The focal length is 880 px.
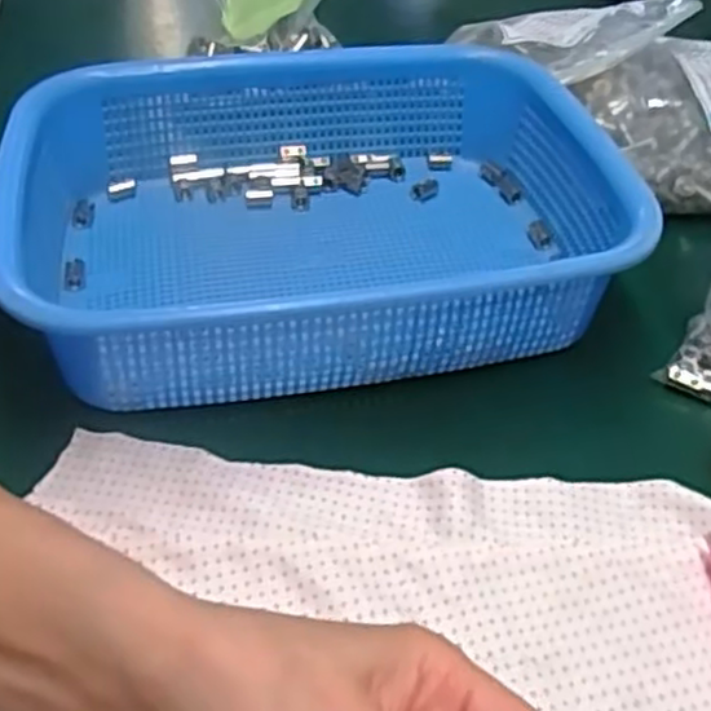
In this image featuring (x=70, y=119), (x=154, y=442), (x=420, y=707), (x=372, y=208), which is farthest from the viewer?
(x=372, y=208)

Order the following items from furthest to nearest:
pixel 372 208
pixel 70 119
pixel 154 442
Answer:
pixel 372 208
pixel 70 119
pixel 154 442

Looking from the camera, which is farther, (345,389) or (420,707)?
(345,389)

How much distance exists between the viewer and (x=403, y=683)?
0.810ft

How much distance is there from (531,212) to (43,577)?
0.319 meters

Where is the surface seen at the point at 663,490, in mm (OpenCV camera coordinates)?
(123, 51, 363)

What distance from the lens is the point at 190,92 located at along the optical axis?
46.8 cm

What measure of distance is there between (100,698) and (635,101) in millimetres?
437

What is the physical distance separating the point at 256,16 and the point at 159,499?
37.1cm

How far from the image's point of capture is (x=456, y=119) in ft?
1.670

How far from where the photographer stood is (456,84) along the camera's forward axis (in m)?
0.494

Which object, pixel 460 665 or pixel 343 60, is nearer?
pixel 460 665

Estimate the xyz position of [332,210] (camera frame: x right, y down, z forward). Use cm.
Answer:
(-1.2, -8.4, 48.6)

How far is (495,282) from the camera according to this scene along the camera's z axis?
0.349 metres

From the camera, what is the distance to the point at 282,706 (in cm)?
22.6

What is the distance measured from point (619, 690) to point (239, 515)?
0.145 meters

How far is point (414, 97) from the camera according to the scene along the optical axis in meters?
0.498

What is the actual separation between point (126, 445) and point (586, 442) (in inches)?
7.59

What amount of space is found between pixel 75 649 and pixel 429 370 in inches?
7.60

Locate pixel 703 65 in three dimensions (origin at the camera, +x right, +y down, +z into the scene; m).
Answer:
(0.222, -0.184, 0.528)

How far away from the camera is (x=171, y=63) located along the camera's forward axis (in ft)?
1.499

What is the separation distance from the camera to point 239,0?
57.8 cm
